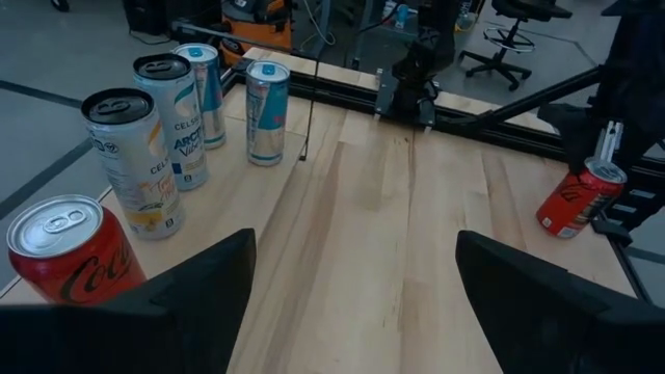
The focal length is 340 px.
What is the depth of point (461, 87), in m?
2.87
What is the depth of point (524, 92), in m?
2.86
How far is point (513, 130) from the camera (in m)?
0.72
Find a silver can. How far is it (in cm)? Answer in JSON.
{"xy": [118, 109], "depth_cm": 27.5}
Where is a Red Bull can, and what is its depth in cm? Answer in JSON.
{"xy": [268, 74], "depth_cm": 39.8}
